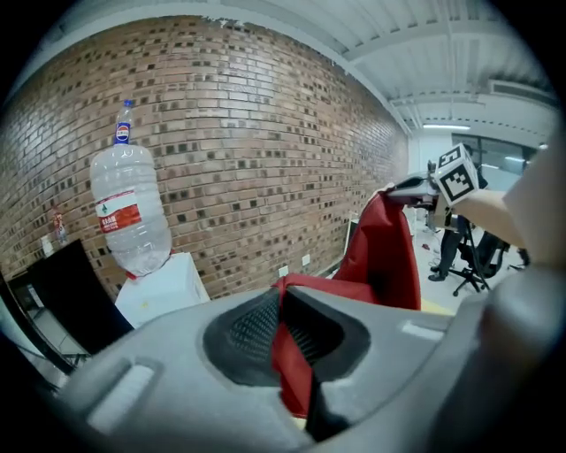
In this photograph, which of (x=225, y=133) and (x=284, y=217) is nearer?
(x=225, y=133)

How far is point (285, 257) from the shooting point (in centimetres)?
109.1

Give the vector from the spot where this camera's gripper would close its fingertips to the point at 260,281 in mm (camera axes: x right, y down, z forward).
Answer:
(-189, 415, 905)

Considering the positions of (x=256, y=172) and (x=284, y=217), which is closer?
(x=256, y=172)

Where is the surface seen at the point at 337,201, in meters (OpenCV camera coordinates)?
(0.549, -0.225, 1.292)

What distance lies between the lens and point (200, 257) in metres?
0.723

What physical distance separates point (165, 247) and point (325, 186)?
1.194 meters

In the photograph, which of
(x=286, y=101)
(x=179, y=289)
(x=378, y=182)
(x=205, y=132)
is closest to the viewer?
(x=179, y=289)

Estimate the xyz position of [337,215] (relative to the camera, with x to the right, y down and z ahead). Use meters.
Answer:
(0.571, -0.084, 1.349)

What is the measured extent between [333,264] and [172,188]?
5.573 ft

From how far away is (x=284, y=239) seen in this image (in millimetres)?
1039

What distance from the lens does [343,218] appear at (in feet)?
4.693

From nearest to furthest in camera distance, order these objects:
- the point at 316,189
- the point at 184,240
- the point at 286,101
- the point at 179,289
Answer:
the point at 179,289
the point at 184,240
the point at 286,101
the point at 316,189

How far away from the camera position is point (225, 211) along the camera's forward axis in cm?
74.7

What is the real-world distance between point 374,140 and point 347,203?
3.763 feet

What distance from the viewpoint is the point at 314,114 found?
2.953 feet

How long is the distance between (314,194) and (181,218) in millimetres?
963

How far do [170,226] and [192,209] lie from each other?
0.154 metres

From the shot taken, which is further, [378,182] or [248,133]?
[378,182]

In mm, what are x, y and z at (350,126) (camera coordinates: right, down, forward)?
(731, -1046, 1175)

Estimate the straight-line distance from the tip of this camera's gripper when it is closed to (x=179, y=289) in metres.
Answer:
0.472

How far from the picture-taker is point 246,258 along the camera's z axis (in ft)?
2.944

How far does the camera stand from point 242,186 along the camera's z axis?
765 mm

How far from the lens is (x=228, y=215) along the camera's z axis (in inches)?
30.05

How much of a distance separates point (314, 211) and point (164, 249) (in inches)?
41.31

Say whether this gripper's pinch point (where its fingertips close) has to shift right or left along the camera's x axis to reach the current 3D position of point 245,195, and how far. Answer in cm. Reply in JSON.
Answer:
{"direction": "left", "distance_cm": 23.7}

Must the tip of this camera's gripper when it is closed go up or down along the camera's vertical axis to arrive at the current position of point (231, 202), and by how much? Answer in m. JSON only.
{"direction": "up", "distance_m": 0.178}
